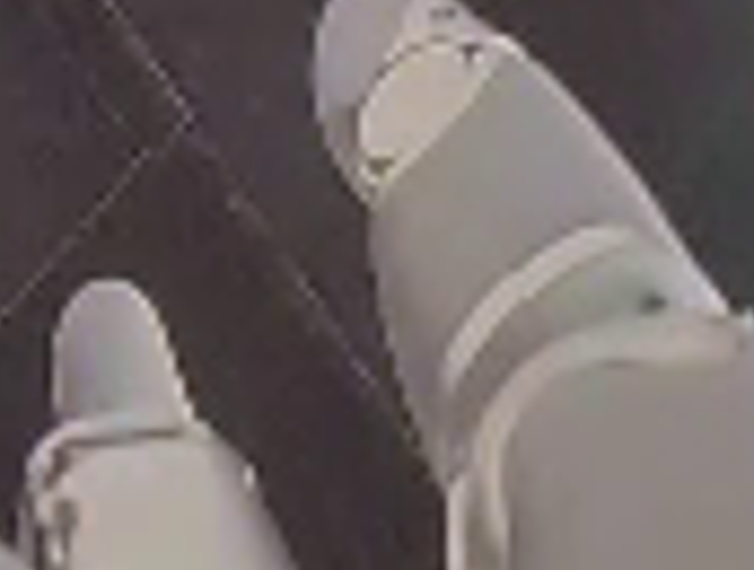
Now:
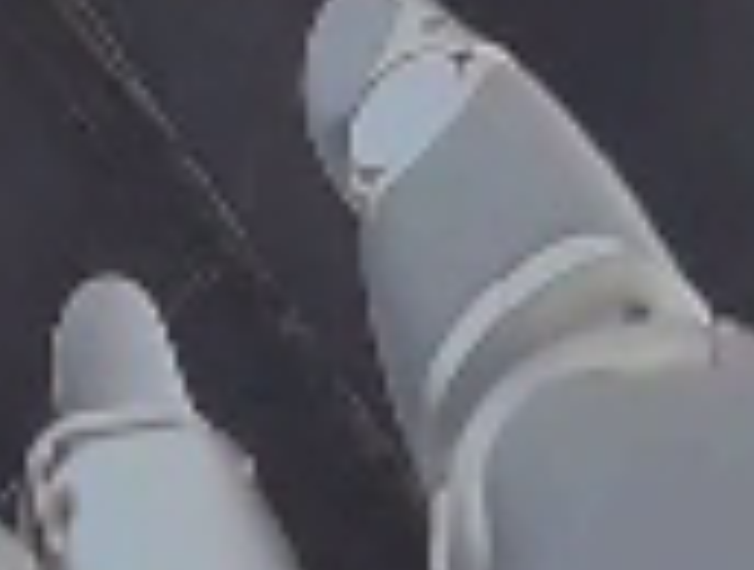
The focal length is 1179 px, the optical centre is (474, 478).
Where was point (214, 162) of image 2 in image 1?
[162, 43]
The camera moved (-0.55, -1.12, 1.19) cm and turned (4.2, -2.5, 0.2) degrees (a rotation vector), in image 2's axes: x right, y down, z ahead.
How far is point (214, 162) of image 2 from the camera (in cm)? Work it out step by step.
Match in image 1: (162, 43)
Lens distortion: too large to triangulate
Estimated depth ≈ 94.0 cm
